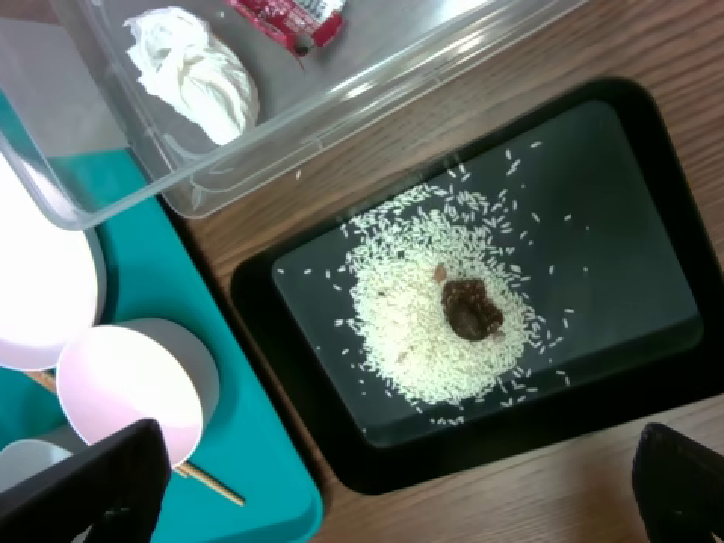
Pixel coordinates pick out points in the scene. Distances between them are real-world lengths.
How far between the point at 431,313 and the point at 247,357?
152 mm

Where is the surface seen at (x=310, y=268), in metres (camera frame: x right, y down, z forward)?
(-0.035, -0.002, 0.348)

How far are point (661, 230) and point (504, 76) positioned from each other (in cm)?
13.0

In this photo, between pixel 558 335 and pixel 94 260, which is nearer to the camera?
pixel 558 335

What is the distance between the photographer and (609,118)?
26.7cm

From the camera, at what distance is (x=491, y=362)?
0.33 metres

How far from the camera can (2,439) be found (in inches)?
19.13

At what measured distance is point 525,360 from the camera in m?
0.32

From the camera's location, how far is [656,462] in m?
0.08

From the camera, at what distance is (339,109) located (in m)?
0.31

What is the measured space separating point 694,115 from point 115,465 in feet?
1.01

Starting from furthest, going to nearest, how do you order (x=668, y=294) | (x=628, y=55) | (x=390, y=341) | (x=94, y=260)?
1. (x=94, y=260)
2. (x=390, y=341)
3. (x=668, y=294)
4. (x=628, y=55)

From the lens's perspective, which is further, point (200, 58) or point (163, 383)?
point (163, 383)

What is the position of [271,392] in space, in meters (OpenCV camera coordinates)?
(-0.070, 0.095, 0.392)

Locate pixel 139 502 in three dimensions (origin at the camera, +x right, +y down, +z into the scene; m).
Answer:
(-0.039, 0.041, 0.089)

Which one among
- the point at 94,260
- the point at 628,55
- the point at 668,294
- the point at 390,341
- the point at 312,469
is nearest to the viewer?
the point at 628,55

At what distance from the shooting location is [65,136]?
29.0 cm

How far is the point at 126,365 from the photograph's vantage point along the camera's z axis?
39.8 cm

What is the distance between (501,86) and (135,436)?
0.873ft

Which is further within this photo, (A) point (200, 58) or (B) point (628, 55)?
(A) point (200, 58)

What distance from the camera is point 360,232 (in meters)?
0.33

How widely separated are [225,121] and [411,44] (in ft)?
0.39

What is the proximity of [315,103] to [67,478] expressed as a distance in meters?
0.17
